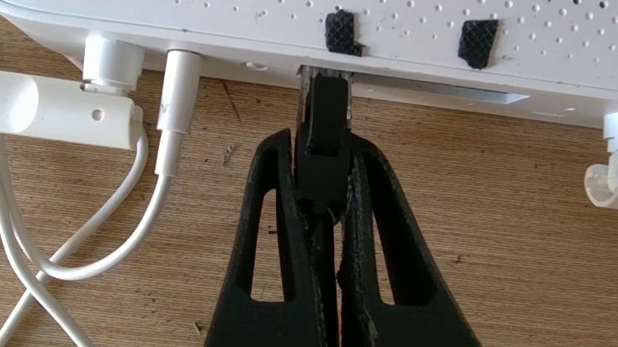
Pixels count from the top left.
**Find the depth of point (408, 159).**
17.5 cm

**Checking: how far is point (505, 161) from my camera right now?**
18.0 cm

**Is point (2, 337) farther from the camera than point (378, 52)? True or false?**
true

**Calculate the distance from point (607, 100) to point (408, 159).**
5.9 cm

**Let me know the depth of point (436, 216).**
17.6 cm

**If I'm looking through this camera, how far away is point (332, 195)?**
11.7 cm

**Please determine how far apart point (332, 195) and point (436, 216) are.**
7.1 cm

